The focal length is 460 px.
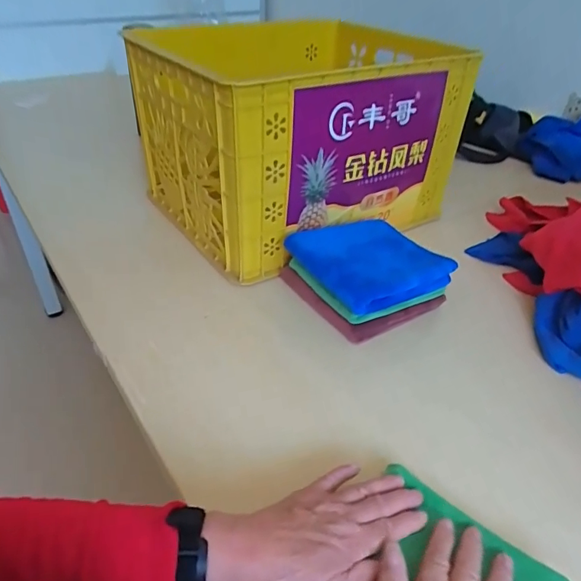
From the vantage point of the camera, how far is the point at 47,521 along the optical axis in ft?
1.091

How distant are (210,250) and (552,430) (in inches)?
21.52

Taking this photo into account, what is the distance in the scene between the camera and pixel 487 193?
1179 mm

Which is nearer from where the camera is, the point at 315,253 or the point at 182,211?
the point at 315,253

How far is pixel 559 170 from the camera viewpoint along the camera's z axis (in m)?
1.190

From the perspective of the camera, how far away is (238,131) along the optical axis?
577 millimetres

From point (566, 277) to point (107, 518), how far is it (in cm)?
60.9

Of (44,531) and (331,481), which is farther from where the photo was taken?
(331,481)

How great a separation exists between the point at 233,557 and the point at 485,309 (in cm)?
50.9

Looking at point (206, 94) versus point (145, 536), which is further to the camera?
point (206, 94)

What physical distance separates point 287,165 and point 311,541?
0.472m

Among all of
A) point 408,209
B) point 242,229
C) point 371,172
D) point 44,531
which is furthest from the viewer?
point 408,209

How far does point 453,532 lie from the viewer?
388 mm

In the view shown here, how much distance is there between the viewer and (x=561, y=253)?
653mm

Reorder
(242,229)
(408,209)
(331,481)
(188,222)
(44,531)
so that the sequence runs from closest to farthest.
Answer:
1. (44,531)
2. (331,481)
3. (242,229)
4. (188,222)
5. (408,209)

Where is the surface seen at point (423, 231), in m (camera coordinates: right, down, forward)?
(0.266, -0.119, 0.934)

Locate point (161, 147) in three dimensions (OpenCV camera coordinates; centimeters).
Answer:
(-23.5, -26.0, 84.8)

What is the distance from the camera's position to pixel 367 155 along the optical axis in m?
0.729

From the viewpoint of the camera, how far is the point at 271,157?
24.57 inches

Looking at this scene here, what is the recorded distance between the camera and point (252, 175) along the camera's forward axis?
0.623 metres

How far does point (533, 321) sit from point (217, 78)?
1.784 feet

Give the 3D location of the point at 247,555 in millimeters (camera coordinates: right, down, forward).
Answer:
(-30, 187, 329)

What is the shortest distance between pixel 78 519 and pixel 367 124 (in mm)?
615
